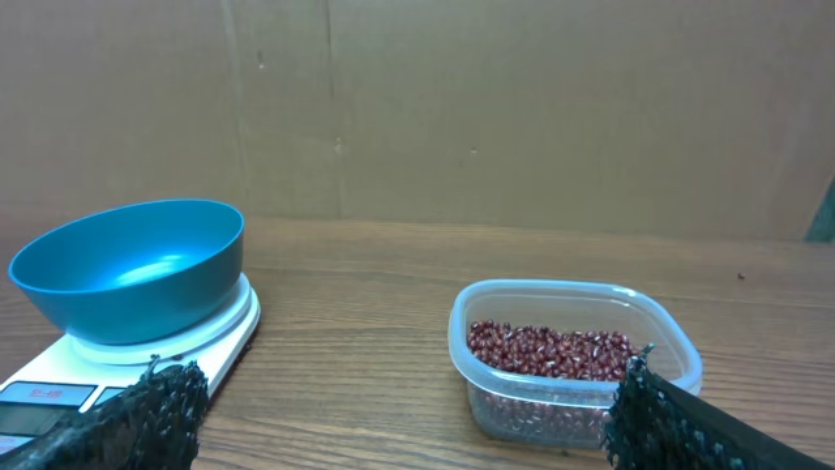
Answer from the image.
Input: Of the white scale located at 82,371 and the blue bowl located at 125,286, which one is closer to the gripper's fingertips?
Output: blue bowl
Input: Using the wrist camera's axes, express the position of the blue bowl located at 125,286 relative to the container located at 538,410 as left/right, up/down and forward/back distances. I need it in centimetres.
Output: left 27.1 / up 7.3 / forward 2.4
